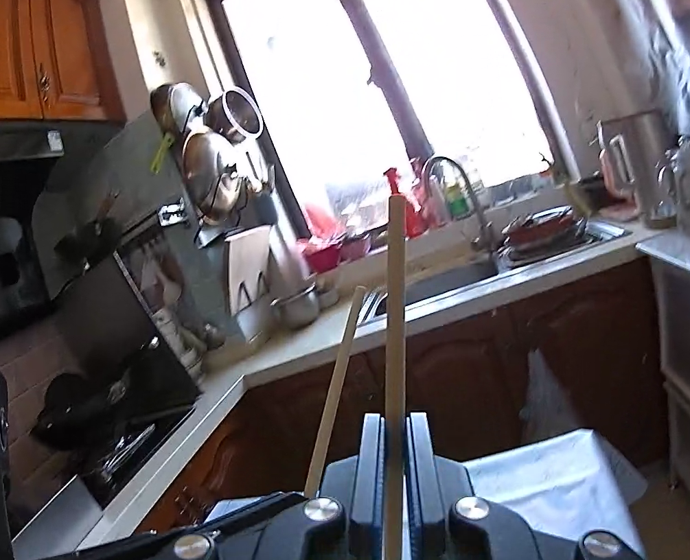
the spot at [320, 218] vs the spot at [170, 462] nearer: spot at [170, 462]
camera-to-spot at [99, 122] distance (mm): 1066
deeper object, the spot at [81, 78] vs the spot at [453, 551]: spot at [81, 78]
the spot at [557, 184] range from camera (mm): 1332
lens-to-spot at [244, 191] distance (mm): 1373
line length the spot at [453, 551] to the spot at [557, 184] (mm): 1513
